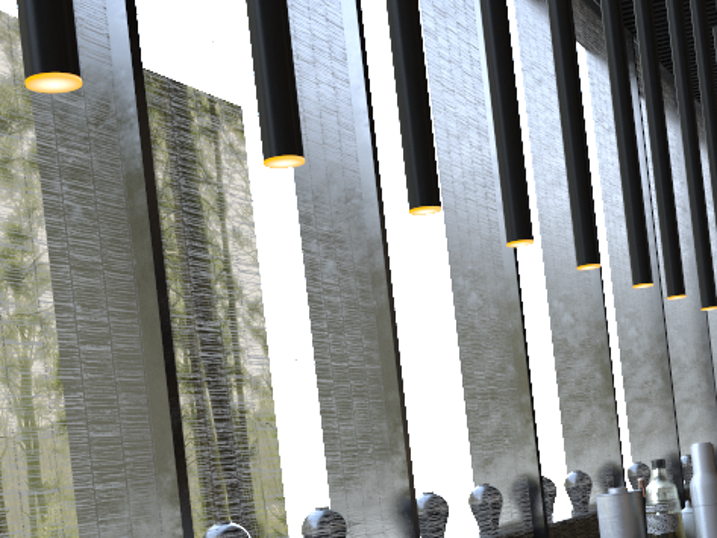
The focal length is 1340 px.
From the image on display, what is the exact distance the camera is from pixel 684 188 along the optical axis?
10641mm

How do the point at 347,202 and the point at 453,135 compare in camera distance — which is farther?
the point at 453,135

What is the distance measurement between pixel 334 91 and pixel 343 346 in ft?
3.08

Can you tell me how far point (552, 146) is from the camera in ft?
24.7

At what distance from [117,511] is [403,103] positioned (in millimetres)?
1742

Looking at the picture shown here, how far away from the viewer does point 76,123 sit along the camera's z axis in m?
3.88

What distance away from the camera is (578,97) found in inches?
135

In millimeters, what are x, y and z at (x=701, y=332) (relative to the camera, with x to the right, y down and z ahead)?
(2706, 489, 10465)

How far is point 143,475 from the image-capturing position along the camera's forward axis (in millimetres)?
3610

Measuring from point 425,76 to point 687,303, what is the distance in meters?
8.06

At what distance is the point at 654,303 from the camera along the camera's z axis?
9.14m

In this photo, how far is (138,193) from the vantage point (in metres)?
3.77

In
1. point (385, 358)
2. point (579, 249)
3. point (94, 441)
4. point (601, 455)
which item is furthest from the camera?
point (601, 455)

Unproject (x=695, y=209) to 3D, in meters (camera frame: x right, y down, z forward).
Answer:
(1.19, -0.21, 4.75)

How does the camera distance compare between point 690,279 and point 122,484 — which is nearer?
point 122,484

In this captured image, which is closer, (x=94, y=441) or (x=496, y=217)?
(x=94, y=441)

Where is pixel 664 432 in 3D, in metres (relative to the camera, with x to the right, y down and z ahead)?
(2.10, 1.11, 9.02)

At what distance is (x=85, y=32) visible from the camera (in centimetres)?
376

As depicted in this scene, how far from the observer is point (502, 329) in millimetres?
6445

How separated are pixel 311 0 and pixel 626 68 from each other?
1.73 m

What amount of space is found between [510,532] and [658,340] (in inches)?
134

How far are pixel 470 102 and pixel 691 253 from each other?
470cm

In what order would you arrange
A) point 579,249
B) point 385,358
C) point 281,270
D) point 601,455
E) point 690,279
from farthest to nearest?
1. point 690,279
2. point 601,455
3. point 385,358
4. point 281,270
5. point 579,249
